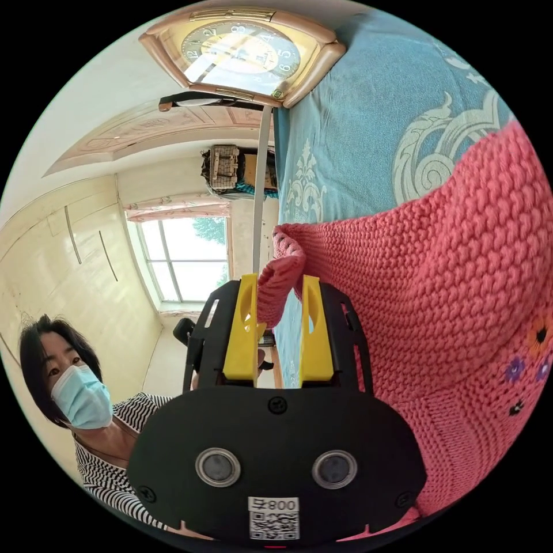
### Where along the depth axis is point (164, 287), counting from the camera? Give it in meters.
About 3.54 meters

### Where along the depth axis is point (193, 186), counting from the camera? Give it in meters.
About 2.16 meters

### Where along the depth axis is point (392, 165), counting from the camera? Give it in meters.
About 0.11 meters

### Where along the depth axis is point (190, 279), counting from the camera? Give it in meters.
About 3.50 meters

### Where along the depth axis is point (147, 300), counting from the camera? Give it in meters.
About 3.19 meters

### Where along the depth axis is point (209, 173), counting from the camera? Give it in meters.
About 1.56 meters

